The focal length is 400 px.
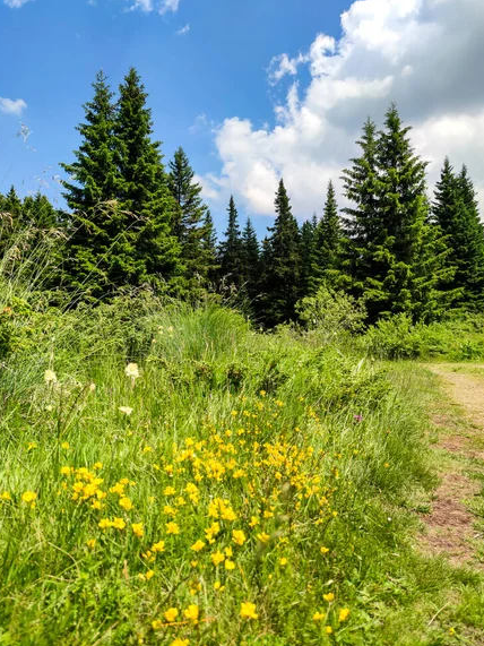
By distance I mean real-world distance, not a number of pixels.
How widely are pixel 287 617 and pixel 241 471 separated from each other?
0.73 m

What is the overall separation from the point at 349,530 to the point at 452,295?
26773mm

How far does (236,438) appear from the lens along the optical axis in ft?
9.43

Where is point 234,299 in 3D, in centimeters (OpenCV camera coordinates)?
(-14, -46, 772)

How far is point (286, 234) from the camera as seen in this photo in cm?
3397

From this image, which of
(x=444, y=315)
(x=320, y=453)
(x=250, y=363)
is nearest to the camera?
(x=320, y=453)

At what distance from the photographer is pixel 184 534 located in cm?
168

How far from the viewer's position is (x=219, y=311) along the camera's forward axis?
5.97 metres

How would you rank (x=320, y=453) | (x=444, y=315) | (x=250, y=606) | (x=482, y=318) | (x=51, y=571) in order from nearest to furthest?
(x=250, y=606) → (x=51, y=571) → (x=320, y=453) → (x=482, y=318) → (x=444, y=315)

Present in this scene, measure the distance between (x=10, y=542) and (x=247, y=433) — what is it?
5.98ft

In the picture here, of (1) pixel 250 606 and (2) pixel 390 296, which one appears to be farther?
(2) pixel 390 296

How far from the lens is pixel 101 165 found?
1902 cm

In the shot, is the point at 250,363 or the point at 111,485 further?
the point at 250,363

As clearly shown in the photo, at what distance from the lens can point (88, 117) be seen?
1956 cm

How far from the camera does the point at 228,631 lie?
1.38m

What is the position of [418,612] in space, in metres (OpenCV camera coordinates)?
(0.77, 1.26, 1.74)

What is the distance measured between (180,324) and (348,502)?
11.9 ft

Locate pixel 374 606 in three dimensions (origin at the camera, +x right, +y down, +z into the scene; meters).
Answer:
(0.58, 1.24, 1.75)

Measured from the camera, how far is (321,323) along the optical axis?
11662 mm

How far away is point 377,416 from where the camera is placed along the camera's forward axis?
401cm

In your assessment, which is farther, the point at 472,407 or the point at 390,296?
the point at 390,296

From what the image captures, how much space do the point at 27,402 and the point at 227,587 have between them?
1.96 meters

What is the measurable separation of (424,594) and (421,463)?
1698 millimetres
